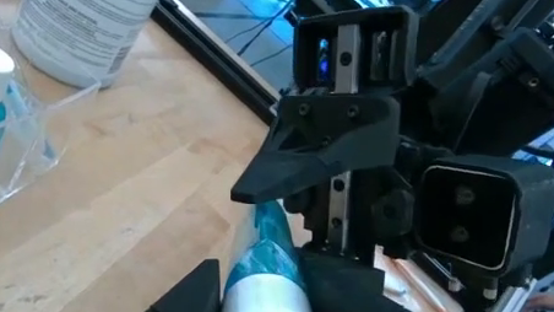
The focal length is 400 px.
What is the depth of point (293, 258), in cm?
10.6
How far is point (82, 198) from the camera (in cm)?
29.3
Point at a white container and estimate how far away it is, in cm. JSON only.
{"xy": [82, 16], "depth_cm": 33.1}
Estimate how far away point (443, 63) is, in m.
0.304
